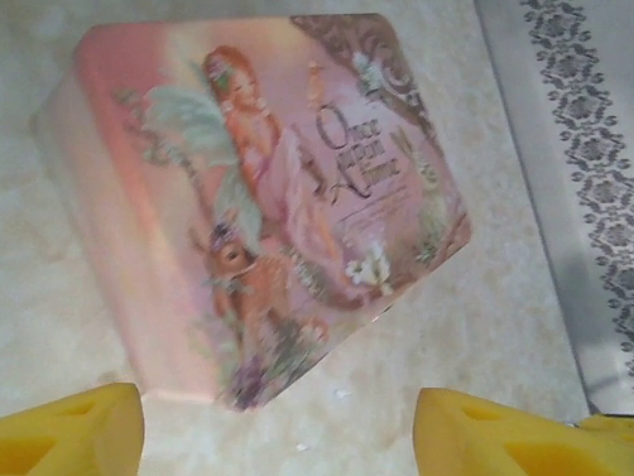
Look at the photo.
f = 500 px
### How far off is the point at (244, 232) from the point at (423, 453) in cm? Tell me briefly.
That's roughly 15.3 centimetres.

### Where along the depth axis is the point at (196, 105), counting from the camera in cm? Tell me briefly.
Maybe 22.5 centimetres.

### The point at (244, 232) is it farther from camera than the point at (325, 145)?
No

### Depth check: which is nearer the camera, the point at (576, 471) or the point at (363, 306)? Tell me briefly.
It looks like the point at (576, 471) is nearer.

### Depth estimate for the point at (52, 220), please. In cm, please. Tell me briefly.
Roughly 25.0 centimetres from the viewpoint.

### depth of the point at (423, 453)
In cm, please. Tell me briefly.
Its depth is about 9.3 centimetres.

